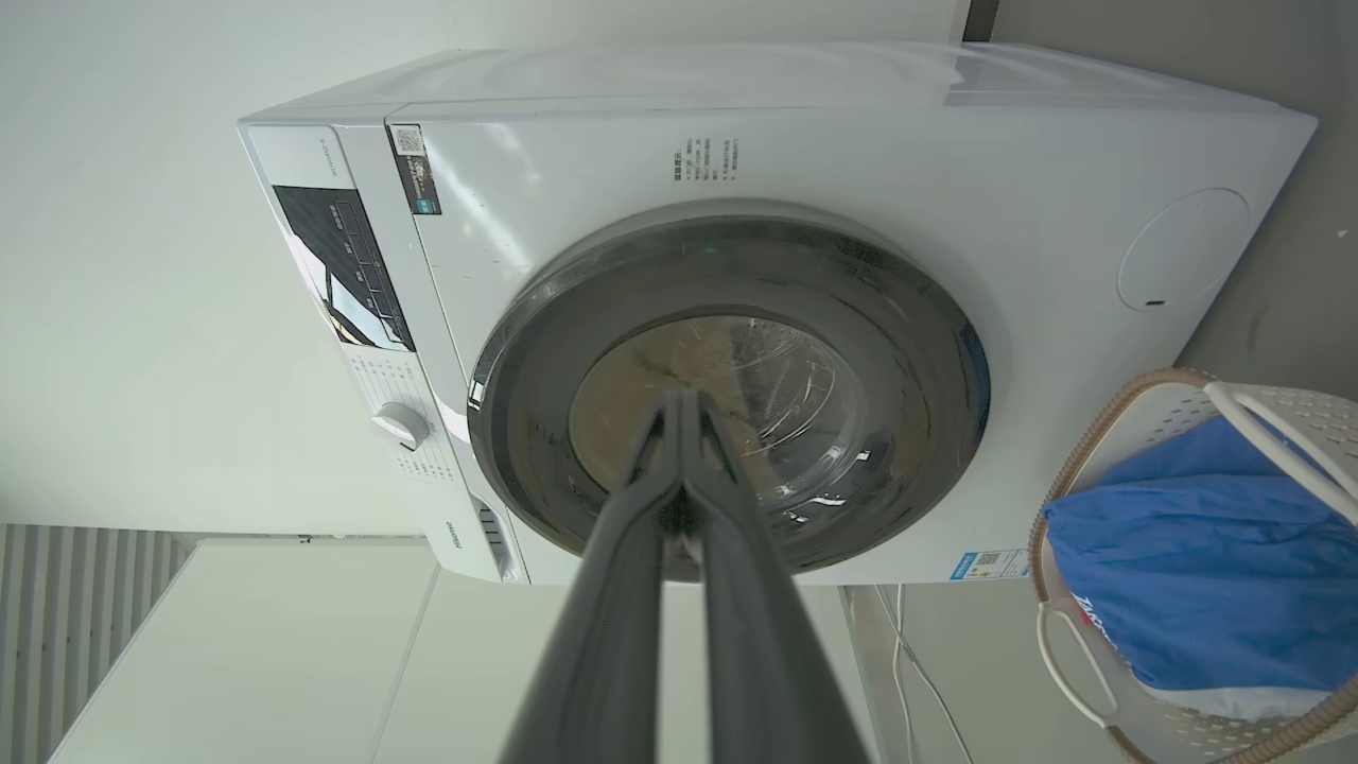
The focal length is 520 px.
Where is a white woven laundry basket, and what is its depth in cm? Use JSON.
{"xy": [1171, 399], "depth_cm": 41.7}
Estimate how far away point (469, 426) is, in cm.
49.0
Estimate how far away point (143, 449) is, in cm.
139.0
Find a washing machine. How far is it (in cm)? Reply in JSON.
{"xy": [969, 240], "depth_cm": 42.0}
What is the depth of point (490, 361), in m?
0.437
